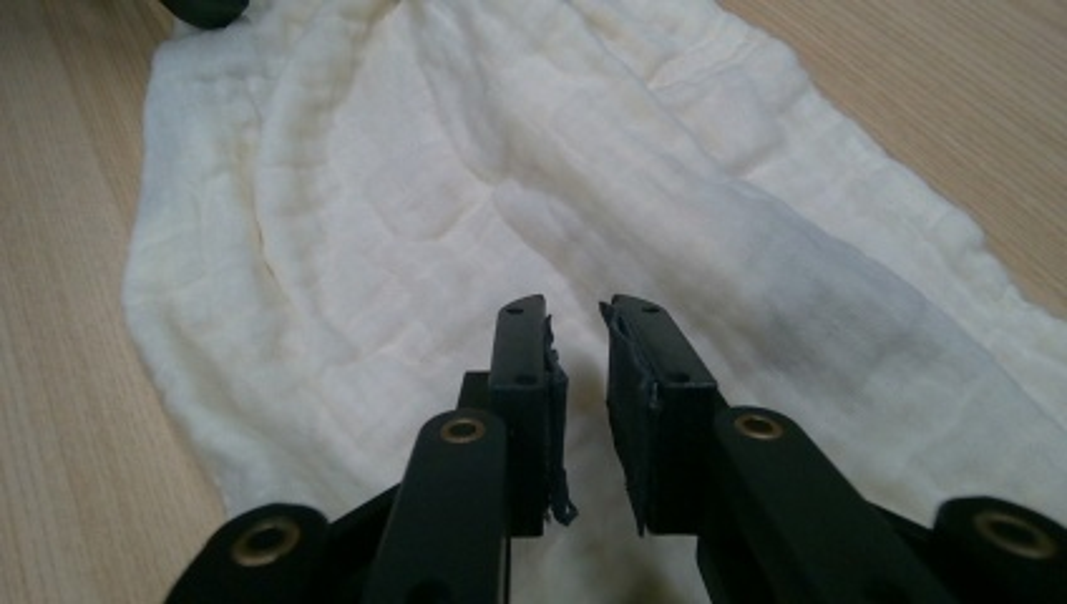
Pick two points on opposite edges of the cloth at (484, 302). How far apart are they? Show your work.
Physical size ≈ 21.6 cm
Edges: (124, 302), (1030, 302)
Size in the image = 1030 − 124 = 906 px
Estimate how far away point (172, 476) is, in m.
0.115
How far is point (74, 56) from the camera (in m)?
0.169
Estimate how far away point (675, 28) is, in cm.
16.6
